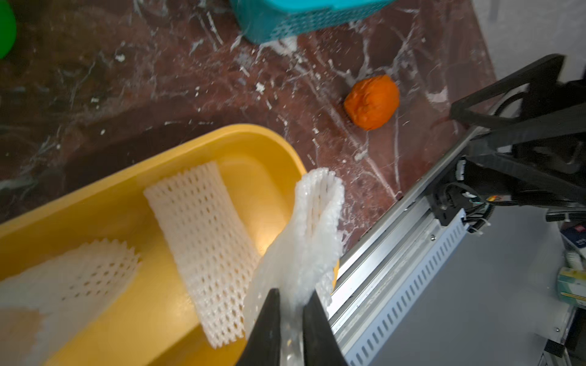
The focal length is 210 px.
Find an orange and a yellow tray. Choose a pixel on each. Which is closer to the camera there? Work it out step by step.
Orange: pixel (371, 103), depth ≈ 23.6 cm
Yellow tray: pixel (147, 331), depth ≈ 17.9 cm
Depths: 17.9 < 23.6
Closer: yellow tray
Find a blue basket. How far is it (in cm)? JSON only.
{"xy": [269, 19], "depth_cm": 16.8}
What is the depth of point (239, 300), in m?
0.173
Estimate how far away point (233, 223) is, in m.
0.182
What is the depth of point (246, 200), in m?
0.214
